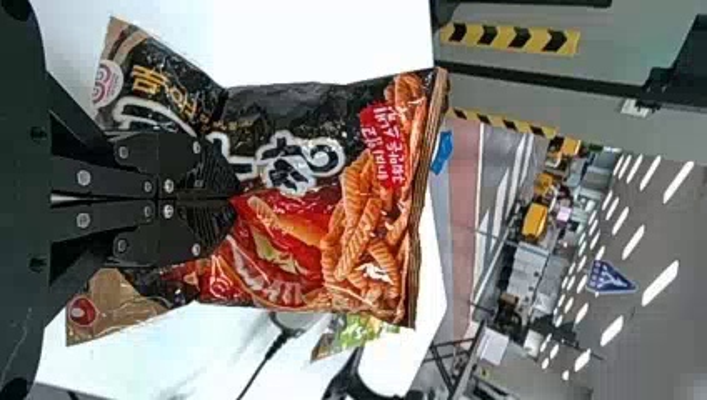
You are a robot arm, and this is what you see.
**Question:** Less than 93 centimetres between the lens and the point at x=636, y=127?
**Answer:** No.

